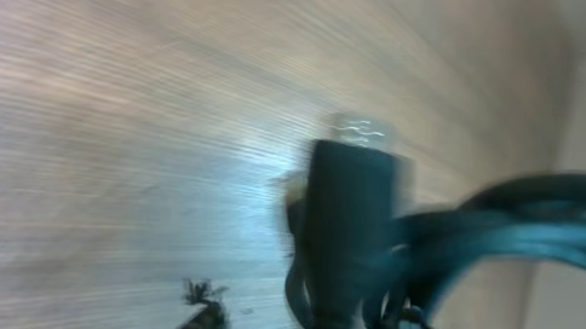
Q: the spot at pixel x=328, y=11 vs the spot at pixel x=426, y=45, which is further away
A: the spot at pixel x=426, y=45
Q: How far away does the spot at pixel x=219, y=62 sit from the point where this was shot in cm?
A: 23.4cm
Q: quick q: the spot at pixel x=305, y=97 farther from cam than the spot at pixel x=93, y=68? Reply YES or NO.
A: YES
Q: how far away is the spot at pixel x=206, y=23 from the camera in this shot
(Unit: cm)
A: 22.6cm
